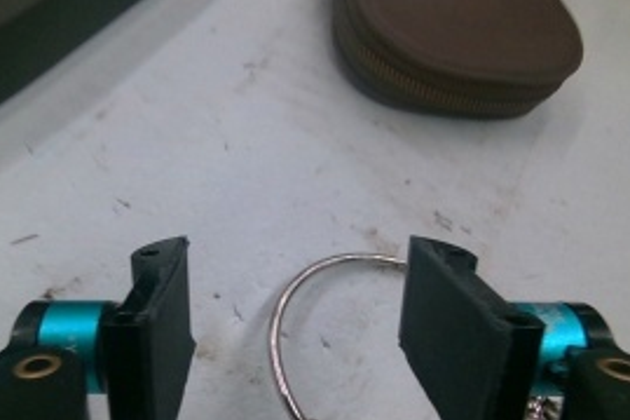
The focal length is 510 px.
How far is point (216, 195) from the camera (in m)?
0.19
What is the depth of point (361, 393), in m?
0.16
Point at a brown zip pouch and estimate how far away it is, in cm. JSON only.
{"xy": [469, 55], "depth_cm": 20.3}
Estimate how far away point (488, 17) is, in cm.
21.5
